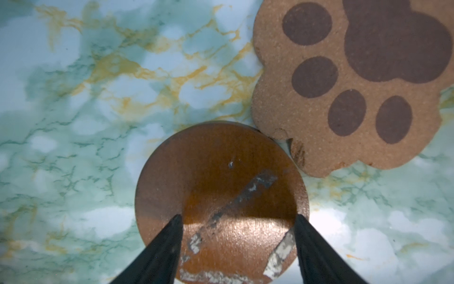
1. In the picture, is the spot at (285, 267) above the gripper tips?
no
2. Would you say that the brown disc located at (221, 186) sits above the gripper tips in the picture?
yes
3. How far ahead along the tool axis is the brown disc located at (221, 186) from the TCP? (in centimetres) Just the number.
0.9
